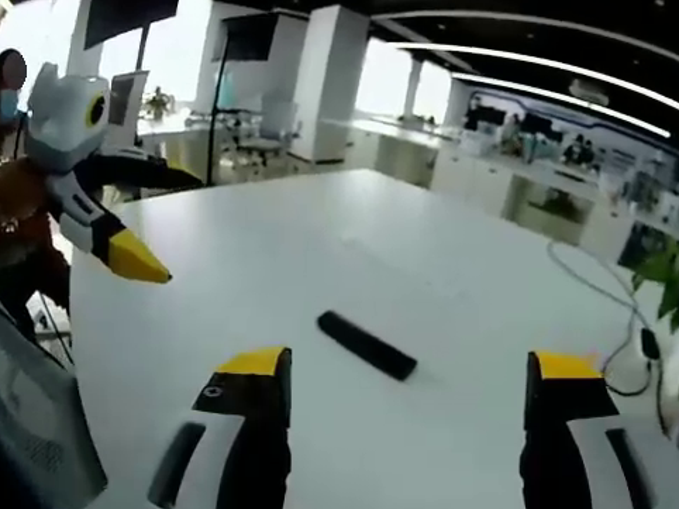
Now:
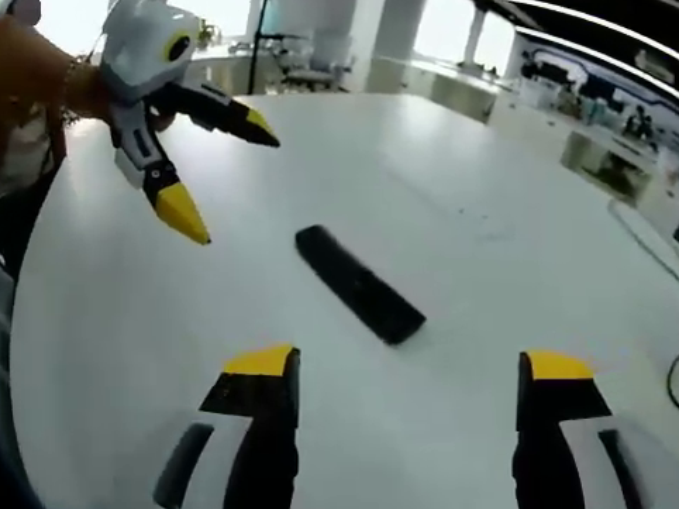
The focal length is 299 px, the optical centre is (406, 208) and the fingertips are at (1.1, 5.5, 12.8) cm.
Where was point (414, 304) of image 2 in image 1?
[403, 351]
